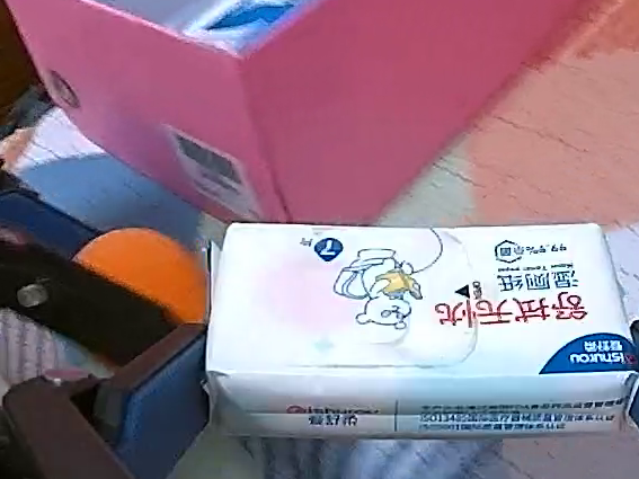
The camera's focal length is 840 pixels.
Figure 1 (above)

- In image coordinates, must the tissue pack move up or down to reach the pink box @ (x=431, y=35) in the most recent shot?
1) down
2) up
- 2) up
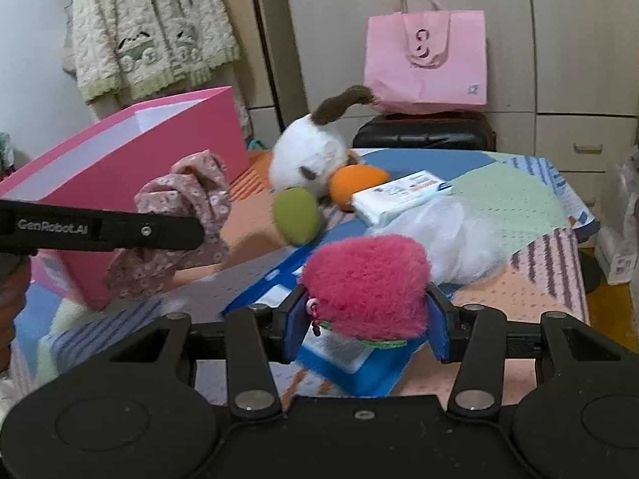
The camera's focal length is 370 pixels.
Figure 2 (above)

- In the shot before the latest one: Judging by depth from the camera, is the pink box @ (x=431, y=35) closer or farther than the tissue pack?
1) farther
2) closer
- 1) farther
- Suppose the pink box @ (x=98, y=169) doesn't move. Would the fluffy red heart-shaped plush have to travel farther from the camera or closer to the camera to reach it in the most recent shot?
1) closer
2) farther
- 2) farther
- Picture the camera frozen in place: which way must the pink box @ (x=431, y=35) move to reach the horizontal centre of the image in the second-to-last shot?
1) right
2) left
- 2) left
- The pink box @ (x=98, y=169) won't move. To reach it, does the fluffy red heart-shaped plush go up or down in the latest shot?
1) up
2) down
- 1) up
